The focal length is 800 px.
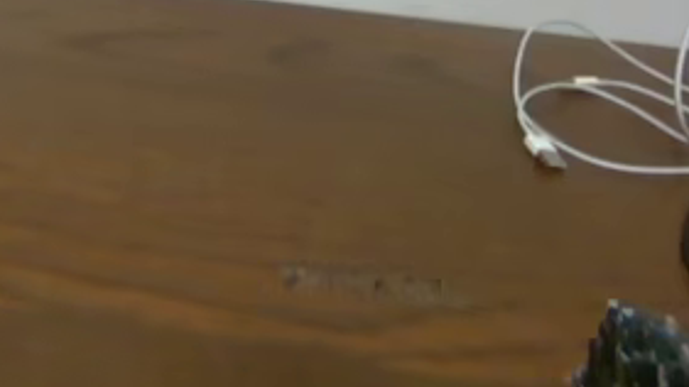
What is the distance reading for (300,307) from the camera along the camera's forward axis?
355 mm

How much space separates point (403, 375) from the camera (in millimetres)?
336

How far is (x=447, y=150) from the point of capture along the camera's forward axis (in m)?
0.479

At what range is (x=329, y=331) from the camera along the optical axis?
1.138 ft

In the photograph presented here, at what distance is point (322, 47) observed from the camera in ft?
1.836

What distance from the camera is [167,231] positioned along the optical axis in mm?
375

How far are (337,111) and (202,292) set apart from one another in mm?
182

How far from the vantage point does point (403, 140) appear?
478 millimetres

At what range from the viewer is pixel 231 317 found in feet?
1.119

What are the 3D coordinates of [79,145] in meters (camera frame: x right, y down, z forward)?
(-0.144, -0.025, 0.418)

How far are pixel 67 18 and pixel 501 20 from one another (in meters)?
0.328

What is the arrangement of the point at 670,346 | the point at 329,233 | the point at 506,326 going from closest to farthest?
the point at 670,346 < the point at 506,326 < the point at 329,233

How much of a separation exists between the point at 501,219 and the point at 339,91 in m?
0.135

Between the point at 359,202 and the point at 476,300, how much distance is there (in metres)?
0.078

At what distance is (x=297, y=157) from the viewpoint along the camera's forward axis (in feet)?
1.459

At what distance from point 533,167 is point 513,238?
0.233 feet

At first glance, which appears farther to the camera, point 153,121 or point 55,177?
point 153,121

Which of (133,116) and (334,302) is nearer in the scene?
(334,302)

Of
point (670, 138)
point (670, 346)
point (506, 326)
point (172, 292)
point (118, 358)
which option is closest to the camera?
point (670, 346)

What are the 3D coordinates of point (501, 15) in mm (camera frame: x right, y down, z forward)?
(116, -136, 632)

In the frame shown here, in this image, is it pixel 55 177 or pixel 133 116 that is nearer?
pixel 55 177

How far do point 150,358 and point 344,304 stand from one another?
0.294 feet

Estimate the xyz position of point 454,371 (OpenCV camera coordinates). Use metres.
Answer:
(0.041, 0.070, 0.344)
